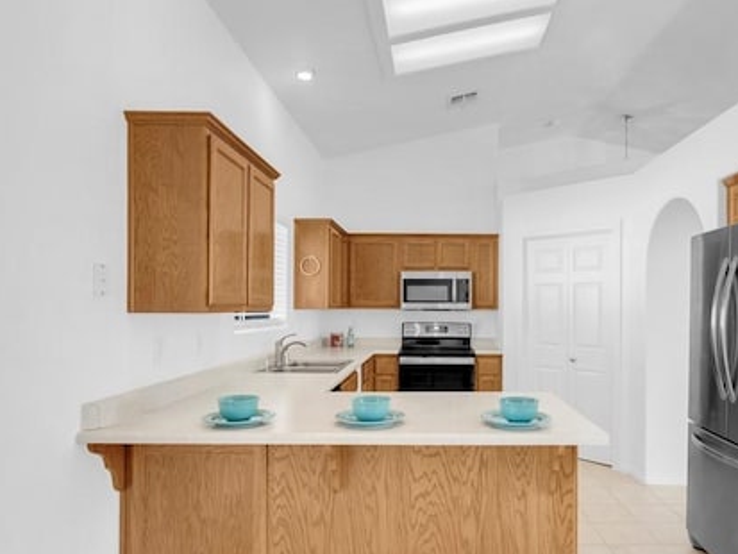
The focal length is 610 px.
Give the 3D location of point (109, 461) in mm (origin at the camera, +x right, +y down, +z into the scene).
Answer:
(-940, 680, 2281)

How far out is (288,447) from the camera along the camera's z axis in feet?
7.90

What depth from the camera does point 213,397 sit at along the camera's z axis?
9.85 ft

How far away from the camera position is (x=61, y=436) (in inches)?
81.6

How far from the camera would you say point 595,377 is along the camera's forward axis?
16.5 ft

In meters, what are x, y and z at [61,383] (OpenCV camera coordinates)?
(-1.00, 0.35, 2.08)

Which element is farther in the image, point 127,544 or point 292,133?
point 292,133

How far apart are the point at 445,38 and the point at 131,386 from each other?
2954mm

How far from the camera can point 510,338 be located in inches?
224

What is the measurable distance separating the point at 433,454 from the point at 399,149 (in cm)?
483

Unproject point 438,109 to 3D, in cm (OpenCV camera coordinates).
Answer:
(65, -151, 560)

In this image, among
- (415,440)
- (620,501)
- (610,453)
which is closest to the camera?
(415,440)

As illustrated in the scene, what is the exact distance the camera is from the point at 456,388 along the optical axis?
5623mm

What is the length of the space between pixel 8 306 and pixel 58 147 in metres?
0.56

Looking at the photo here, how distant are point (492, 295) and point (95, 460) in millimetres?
4680

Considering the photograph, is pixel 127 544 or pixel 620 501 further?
pixel 620 501

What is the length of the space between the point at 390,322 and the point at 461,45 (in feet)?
10.3

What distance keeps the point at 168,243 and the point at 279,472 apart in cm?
101

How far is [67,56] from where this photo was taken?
2.15m

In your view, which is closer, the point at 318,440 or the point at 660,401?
the point at 318,440

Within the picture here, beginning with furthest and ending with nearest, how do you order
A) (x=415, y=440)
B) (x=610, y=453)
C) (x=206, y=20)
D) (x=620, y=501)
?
(x=610, y=453) → (x=620, y=501) → (x=206, y=20) → (x=415, y=440)

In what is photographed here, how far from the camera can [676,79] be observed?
4883 millimetres

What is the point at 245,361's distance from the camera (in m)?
3.89
